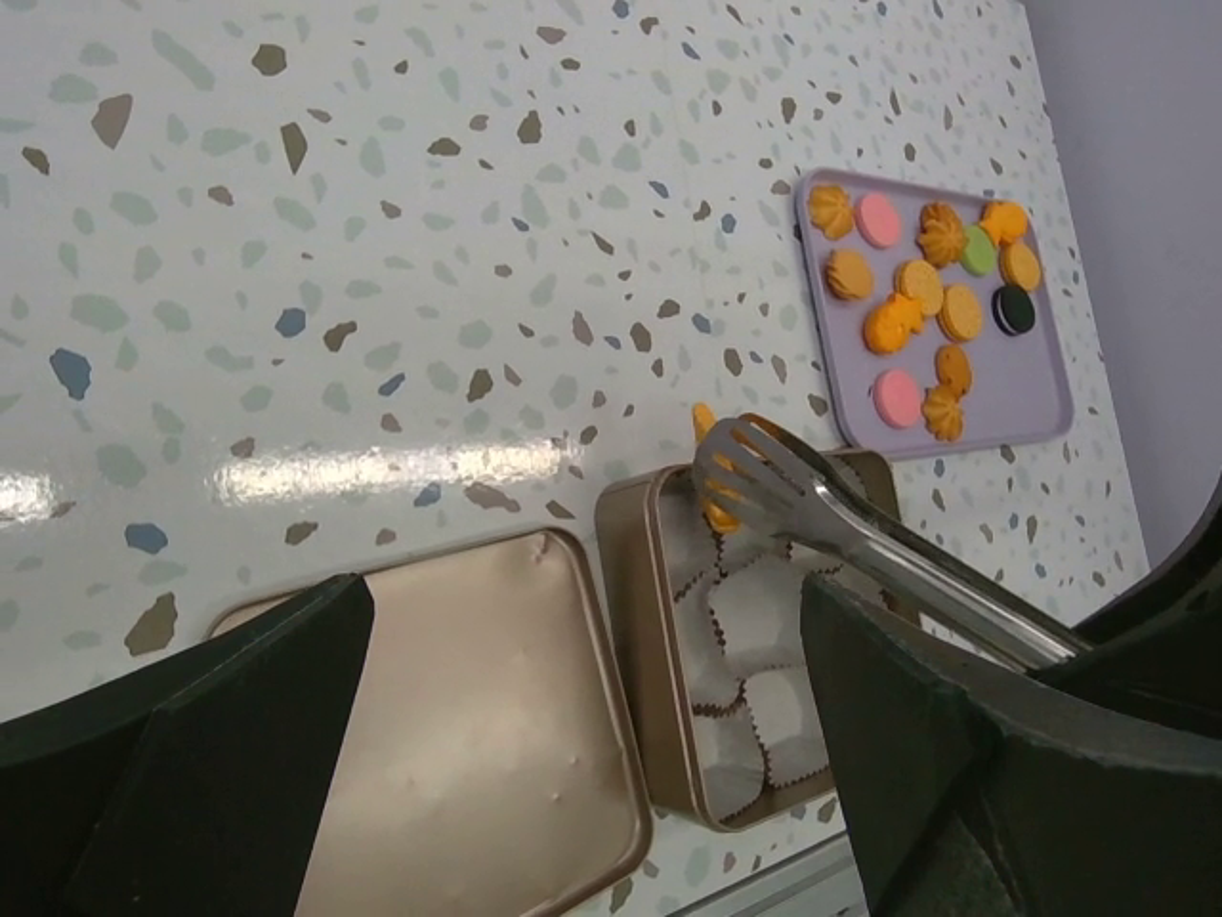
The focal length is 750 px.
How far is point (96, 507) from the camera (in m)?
0.297
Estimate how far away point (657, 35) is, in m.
0.501
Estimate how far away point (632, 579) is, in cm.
38.7
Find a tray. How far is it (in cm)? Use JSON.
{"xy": [993, 411], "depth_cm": 62.7}
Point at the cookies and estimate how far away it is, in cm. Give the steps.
Location: (917, 287)
Edge pixels: (903, 265), (940, 304)
Size in the image = sqrt((940 - 903)**2 + (304 - 265)**2) = 54 px
Real size ~ 4.4 cm
Distance from the camera = focal length * real size / size in the image = 750 * 4.4 / 54 = 61.1 cm
